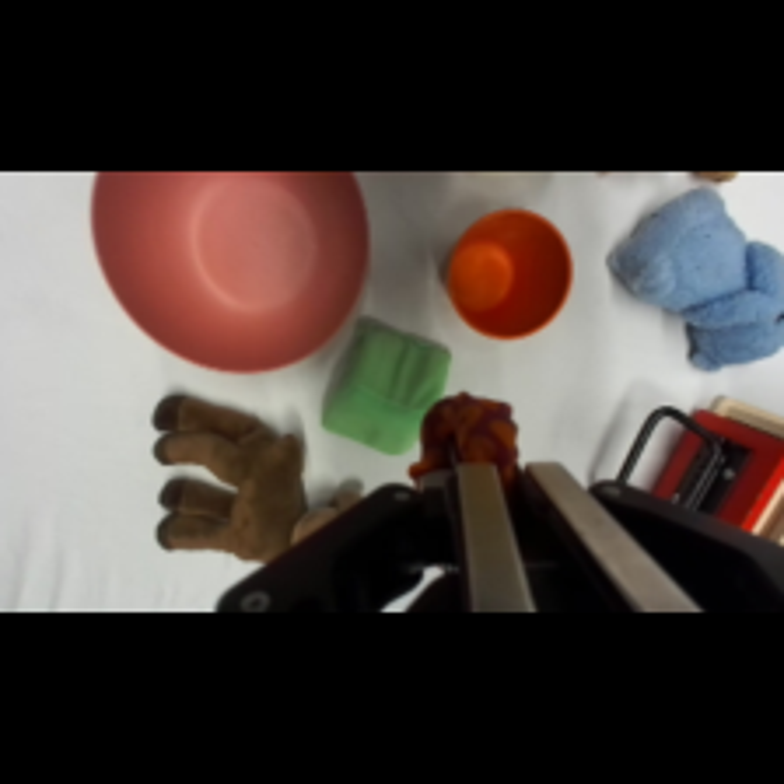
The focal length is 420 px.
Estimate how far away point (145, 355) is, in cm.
34.8
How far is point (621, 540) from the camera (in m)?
0.08
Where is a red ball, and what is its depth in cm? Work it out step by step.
Position in the image: (463, 425)
Endpoints: (420, 434), (514, 441)
Size in pixels = √((514 - 420)² + (441 - 434)²) = 94 px
True size ≈ 3.2 cm
Depth = focal length · true size / size in pixels = 420 · 3.2 / 94 = 14.3 cm
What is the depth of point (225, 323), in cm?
33.0
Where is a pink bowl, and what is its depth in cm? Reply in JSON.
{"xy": [229, 264], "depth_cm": 33.1}
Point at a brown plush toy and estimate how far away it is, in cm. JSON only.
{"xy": [229, 481], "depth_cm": 32.3}
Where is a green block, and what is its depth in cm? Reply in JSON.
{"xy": [386, 386], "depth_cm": 32.1}
